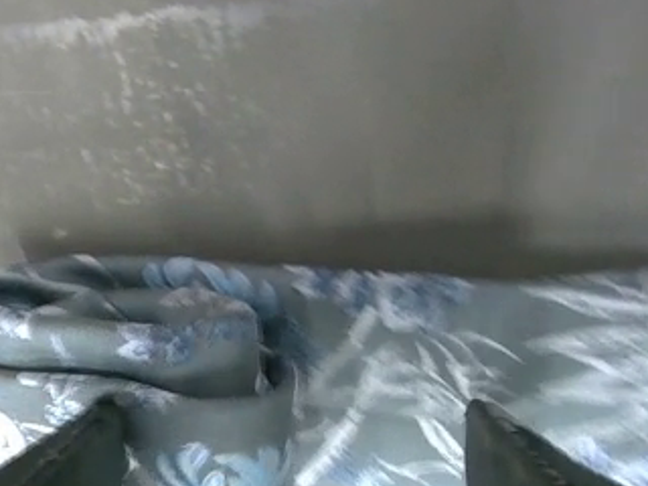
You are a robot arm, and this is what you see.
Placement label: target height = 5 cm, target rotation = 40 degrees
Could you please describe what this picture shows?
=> A grey satiny fabric with a blue and white floral pattern lies bunched up on the left and flatter on the right, against a plain, scuffed grey-brown surface, with dark gripper tips at the bottom edge.
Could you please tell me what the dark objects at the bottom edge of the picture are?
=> The gripper's fingertips
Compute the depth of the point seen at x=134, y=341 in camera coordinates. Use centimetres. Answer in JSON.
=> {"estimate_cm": 13.4}
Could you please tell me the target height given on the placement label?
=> The target height is 5 cm.
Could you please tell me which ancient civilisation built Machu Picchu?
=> The Inca
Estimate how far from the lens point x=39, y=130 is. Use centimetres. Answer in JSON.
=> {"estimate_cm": 15.7}
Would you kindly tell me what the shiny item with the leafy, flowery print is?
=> It is a piece of patterned fabric.
